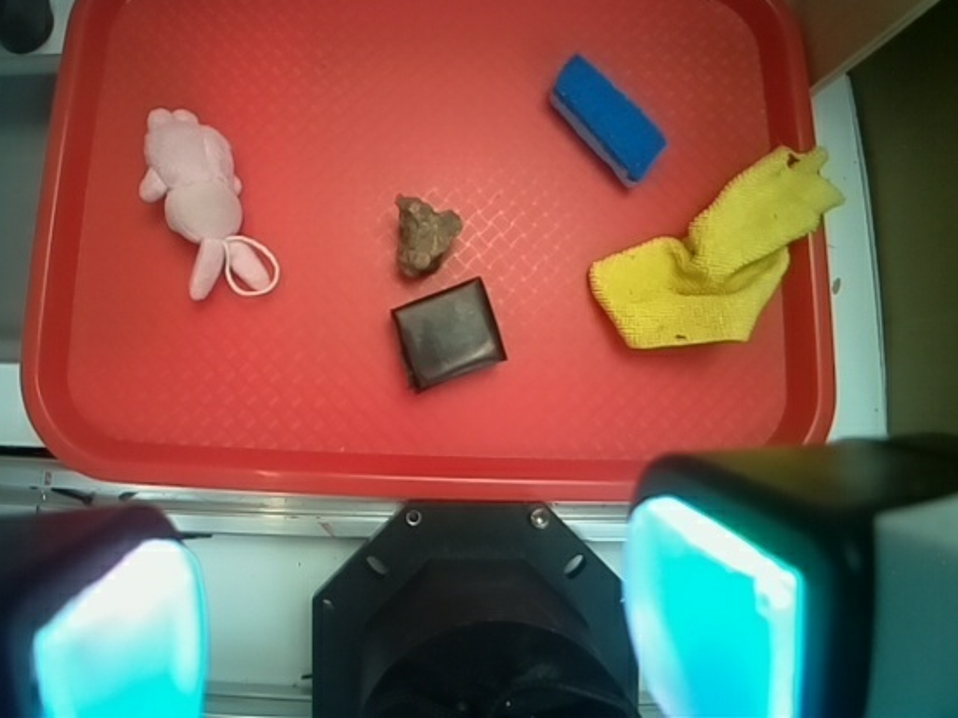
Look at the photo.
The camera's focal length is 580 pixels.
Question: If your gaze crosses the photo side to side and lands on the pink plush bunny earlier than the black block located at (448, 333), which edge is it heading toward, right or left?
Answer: right

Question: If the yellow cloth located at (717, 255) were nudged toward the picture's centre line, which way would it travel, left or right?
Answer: left

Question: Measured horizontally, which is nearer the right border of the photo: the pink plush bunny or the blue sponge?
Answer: the blue sponge

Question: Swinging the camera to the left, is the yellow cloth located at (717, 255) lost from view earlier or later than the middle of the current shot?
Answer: earlier

